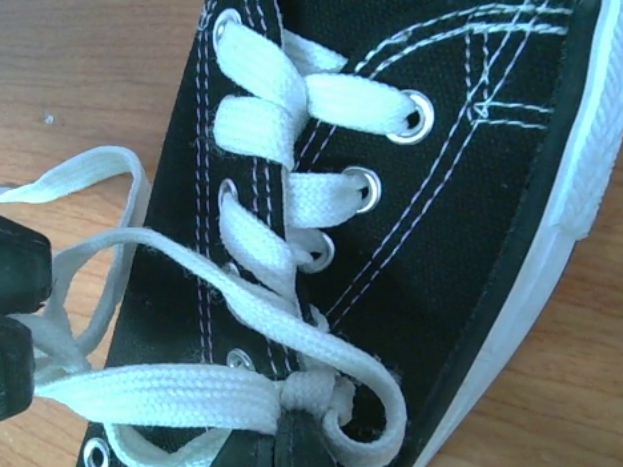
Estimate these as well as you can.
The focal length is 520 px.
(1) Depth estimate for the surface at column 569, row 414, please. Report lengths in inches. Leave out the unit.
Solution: 4.2
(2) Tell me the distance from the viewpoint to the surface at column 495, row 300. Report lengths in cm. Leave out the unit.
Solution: 9.2
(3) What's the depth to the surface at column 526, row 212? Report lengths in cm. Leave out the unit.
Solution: 9.0
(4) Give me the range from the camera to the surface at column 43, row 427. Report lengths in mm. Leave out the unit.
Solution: 175
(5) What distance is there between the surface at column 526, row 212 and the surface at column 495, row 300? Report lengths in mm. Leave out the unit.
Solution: 16
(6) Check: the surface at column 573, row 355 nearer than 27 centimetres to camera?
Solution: yep
